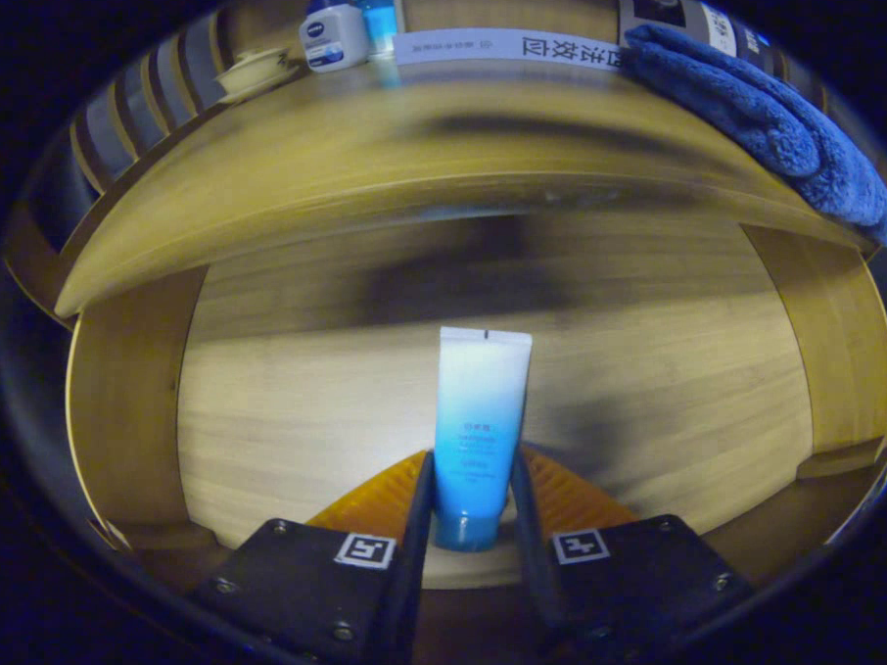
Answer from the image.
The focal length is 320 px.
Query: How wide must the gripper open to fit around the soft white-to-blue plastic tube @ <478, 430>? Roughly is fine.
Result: 3 centimeters
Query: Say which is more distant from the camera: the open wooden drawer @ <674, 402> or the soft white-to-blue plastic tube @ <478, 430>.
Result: the open wooden drawer
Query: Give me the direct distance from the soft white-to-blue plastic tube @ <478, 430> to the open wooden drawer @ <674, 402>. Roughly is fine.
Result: 11 centimeters
